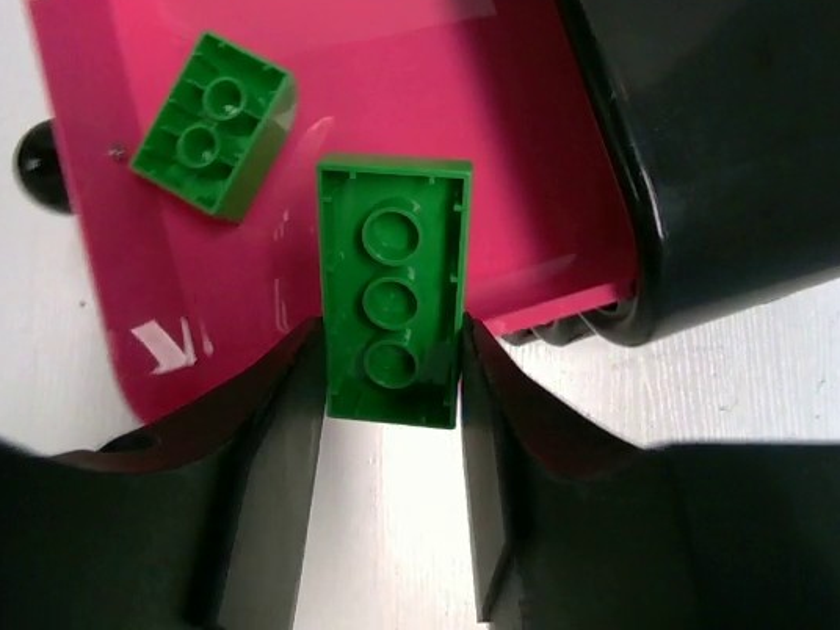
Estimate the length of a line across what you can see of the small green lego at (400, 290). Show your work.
Actual size ≈ 3.0 cm
Opposite edges: (323, 287), (463, 294)
Size in the image = √((463 - 323)² + (294 - 287)²) = 140 px
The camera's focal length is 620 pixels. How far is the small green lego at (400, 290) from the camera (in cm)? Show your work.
Distance from the camera = focal length × actual size / size in the image = 620 × 3.0 / 140 = 13.3 cm
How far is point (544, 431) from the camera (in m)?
0.081
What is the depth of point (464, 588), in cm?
29.5
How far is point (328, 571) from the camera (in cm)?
28.9
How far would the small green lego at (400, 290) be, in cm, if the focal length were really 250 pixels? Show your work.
Distance from the camera = focal length × actual size / size in the image = 250 × 3.0 / 140 = 5.4 cm
